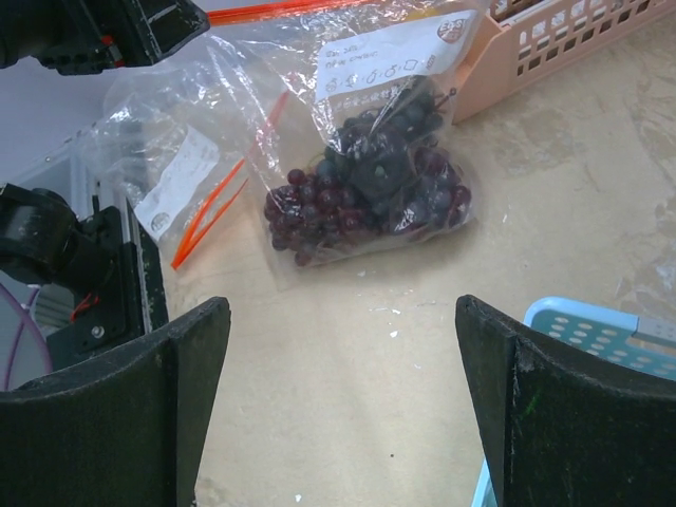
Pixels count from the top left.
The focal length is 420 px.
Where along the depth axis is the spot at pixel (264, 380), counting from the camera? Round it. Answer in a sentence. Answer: Measured from the camera, the spot at pixel (264, 380) is 16 in away.
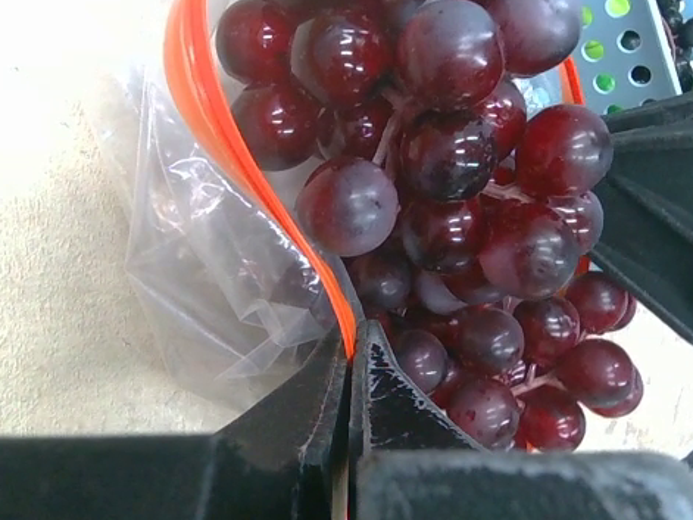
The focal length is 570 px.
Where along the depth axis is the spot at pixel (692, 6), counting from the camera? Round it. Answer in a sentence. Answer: Measured from the camera, the spot at pixel (692, 6) is 14 in away.
